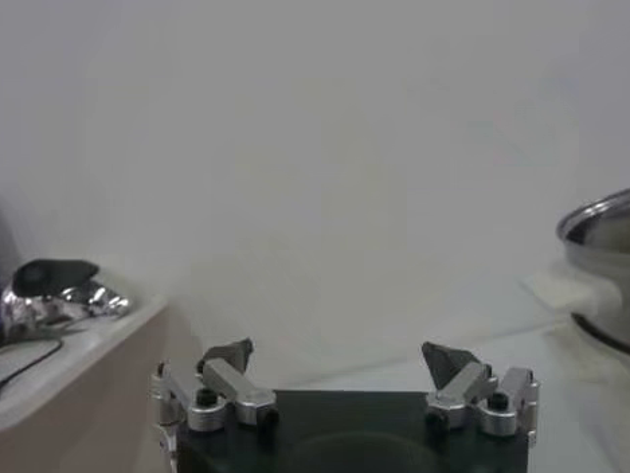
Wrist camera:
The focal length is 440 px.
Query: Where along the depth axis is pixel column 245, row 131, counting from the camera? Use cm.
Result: 65.9
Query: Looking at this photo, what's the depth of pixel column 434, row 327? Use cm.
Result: 68.1
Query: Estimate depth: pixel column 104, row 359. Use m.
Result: 0.743
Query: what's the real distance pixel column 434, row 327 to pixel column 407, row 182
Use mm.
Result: 228
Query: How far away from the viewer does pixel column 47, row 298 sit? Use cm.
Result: 63.8
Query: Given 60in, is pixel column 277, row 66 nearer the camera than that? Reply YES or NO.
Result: YES.
